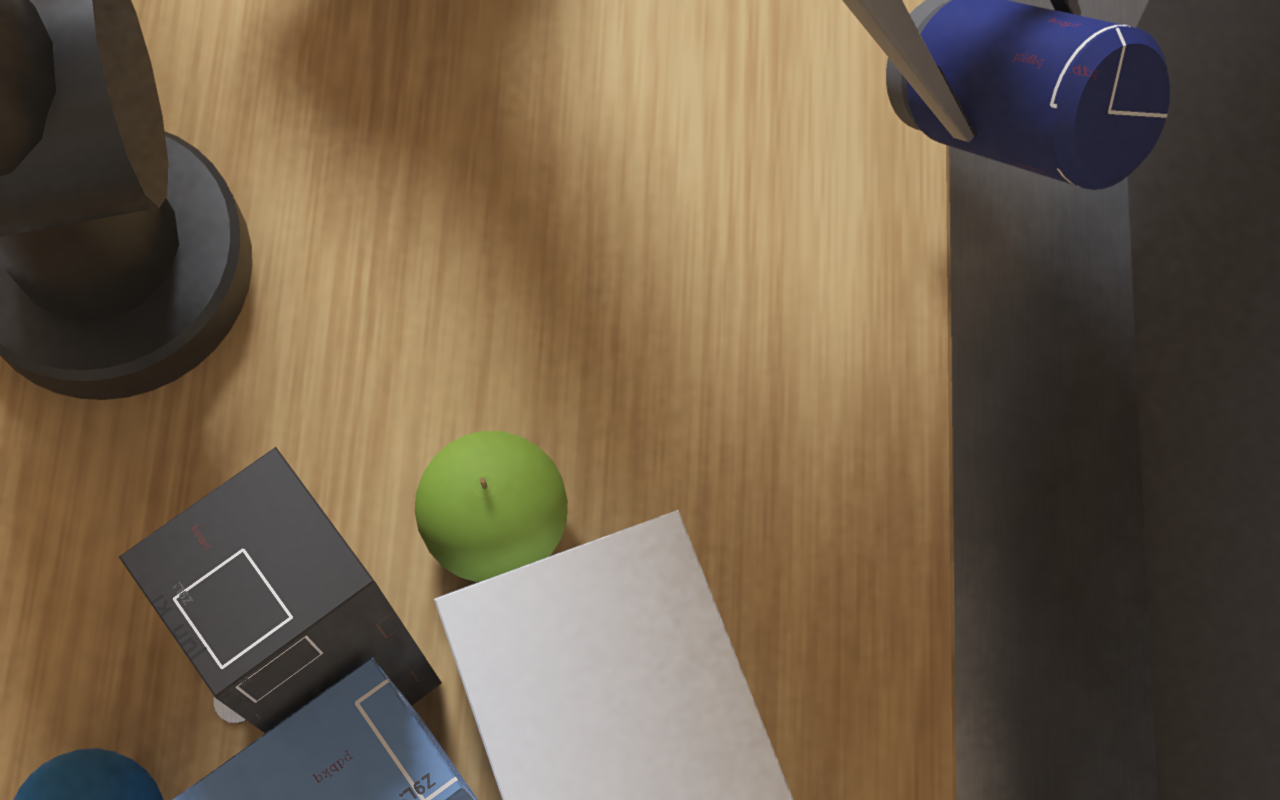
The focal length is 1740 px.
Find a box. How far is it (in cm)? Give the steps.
Position in the image: (271, 597)
Edges: (201, 675), (361, 563)
Size in the image = √((361 - 201)² + (675 - 563)²) = 195 px
Actual size ≈ 6.8 cm
Depth = focal length · actual size / size in the image = 1740 · 6.8 / 195 = 60.7 cm
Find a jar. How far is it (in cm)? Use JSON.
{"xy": [1042, 88], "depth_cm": 73.8}
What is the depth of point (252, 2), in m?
0.934
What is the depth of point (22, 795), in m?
0.740
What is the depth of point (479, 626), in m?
0.756
